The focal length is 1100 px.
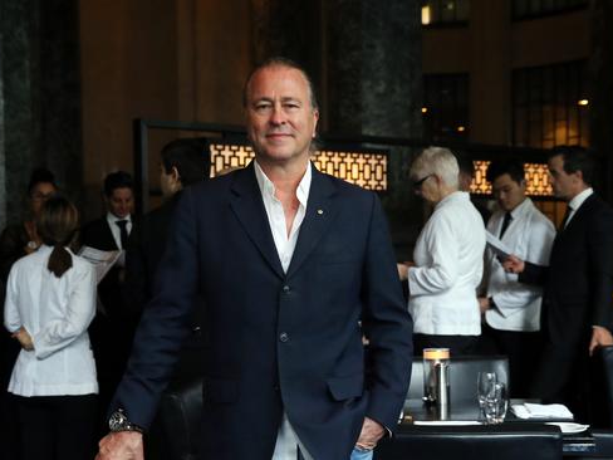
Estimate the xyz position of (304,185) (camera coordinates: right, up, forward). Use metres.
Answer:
(0.00, 0.10, 2.49)

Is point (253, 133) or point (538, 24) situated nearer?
point (253, 133)

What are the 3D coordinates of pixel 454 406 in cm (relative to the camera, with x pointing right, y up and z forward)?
(57, -68, 423)

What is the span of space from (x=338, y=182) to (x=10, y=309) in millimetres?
2673

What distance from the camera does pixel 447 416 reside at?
3.83m

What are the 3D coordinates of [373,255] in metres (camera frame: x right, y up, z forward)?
(0.15, -0.06, 2.51)

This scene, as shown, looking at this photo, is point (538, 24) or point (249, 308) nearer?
point (249, 308)

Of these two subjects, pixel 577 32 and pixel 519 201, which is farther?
pixel 577 32

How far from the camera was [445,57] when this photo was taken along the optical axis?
19.8 metres

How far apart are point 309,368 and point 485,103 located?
17440mm

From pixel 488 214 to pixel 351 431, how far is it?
5694 mm

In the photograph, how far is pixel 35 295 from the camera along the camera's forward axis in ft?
15.6

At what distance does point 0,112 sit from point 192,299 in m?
5.57

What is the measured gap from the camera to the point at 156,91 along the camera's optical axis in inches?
556

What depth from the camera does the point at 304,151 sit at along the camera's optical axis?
97.2 inches

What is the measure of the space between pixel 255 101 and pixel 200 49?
38.2ft

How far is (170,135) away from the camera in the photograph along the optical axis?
13.6m

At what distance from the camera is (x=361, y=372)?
246 centimetres

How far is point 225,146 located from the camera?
627cm

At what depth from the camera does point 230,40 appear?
46.5ft

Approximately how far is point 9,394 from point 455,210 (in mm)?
2176

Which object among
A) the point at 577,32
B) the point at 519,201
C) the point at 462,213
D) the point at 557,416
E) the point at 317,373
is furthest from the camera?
the point at 577,32

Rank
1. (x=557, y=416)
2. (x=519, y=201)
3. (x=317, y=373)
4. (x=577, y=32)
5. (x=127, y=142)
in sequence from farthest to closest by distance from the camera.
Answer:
(x=577, y=32), (x=127, y=142), (x=519, y=201), (x=557, y=416), (x=317, y=373)
